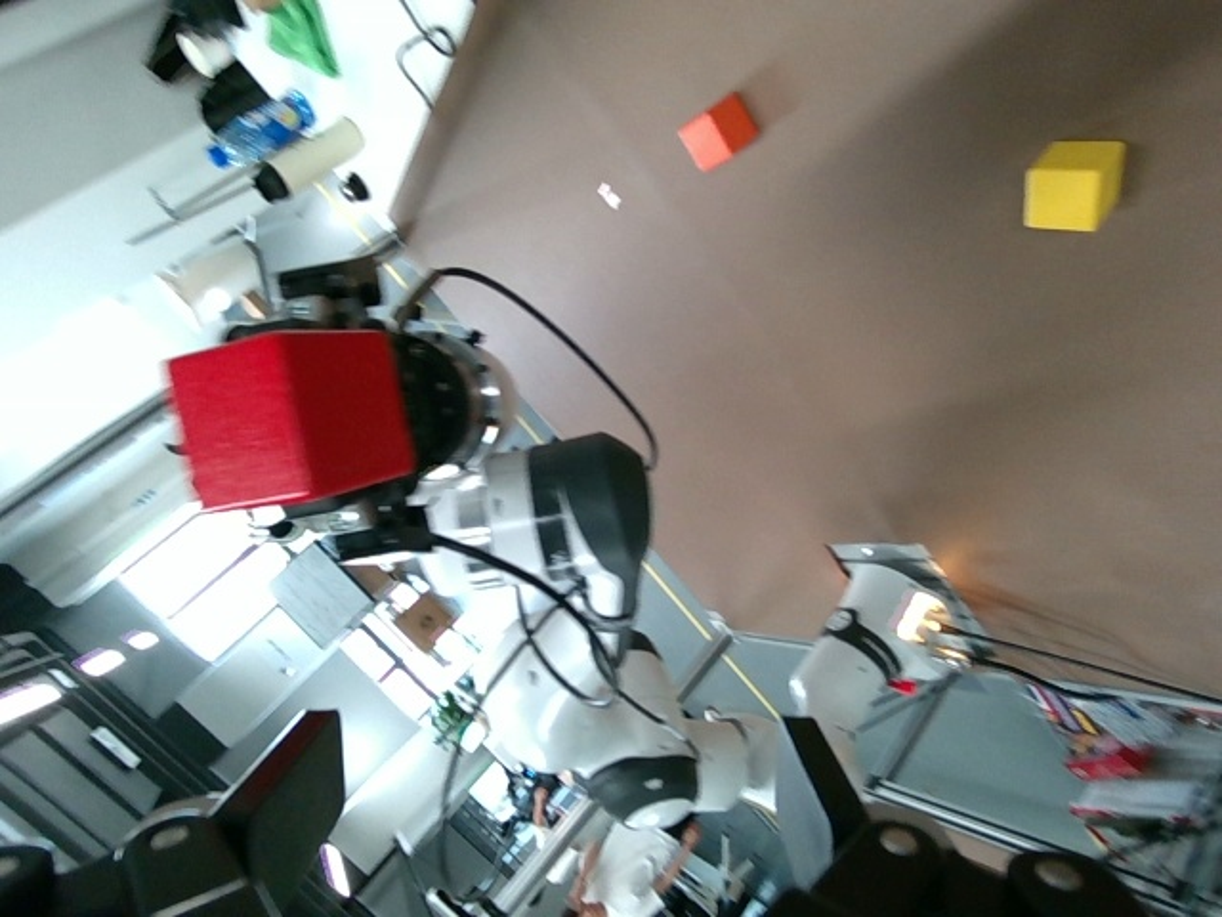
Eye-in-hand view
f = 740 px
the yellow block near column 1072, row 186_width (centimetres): 7
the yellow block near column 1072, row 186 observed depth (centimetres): 55
